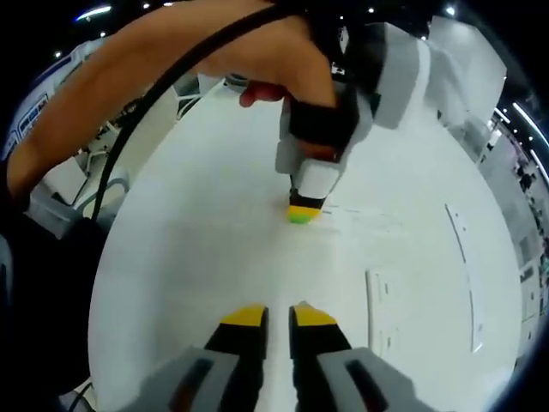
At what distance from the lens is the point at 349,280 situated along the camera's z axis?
6.28 inches

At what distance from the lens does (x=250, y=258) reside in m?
0.167

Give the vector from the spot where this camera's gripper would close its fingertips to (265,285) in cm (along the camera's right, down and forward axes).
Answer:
(-2.1, 0.5, 2.7)

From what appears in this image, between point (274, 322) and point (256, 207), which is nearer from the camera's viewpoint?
point (274, 322)

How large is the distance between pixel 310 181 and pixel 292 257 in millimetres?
92

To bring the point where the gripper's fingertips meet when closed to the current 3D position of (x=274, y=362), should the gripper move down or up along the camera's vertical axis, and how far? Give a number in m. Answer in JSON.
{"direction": "down", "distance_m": 0.066}

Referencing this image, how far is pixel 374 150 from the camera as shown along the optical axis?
0.938 feet

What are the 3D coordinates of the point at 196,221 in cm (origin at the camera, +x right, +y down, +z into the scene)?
(-8.7, 0.5, 18.5)

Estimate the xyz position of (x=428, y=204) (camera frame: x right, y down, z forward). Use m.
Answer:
(0.255, -0.021, 0.225)

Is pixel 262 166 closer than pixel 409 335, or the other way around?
pixel 409 335

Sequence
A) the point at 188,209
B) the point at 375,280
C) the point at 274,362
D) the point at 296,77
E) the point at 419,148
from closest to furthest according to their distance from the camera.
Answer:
1. the point at 296,77
2. the point at 274,362
3. the point at 375,280
4. the point at 188,209
5. the point at 419,148

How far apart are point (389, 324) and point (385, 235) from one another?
0.339 ft

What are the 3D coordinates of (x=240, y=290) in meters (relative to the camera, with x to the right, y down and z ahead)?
(-0.032, 0.065, 0.150)

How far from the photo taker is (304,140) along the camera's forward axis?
3.39 inches

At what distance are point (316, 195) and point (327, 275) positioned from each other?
0.090m

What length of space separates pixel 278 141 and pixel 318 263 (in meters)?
0.200

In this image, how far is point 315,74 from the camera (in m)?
0.059

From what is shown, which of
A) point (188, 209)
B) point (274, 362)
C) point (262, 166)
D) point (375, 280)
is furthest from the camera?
point (262, 166)

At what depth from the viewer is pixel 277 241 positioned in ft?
0.586

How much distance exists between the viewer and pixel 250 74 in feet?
0.231

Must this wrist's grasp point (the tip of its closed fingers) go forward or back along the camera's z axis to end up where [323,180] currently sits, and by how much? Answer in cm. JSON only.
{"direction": "back", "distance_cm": 3.0}

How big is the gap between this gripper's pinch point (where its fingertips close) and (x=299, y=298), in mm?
29

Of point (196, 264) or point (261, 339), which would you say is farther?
point (196, 264)

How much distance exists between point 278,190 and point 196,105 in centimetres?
35.0

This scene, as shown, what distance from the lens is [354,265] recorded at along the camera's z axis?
168 millimetres

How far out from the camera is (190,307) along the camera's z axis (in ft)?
0.448
